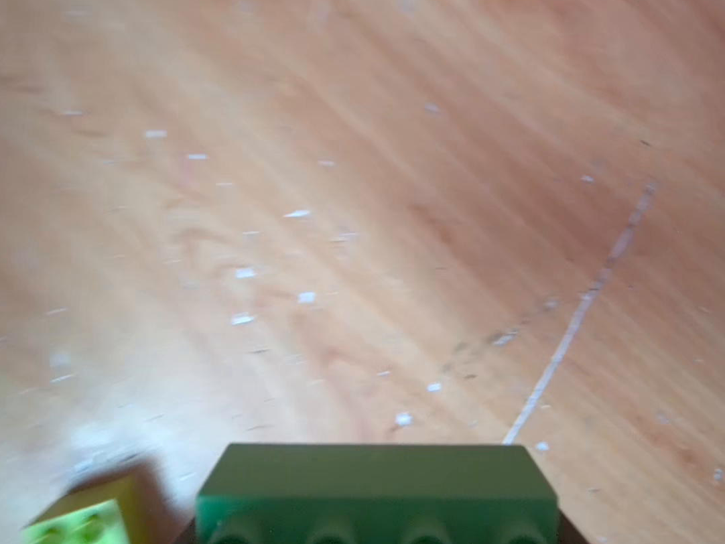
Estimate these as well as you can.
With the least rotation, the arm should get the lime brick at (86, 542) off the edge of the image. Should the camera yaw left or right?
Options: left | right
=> right
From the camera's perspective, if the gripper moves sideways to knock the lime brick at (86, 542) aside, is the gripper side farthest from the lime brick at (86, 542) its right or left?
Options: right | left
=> right
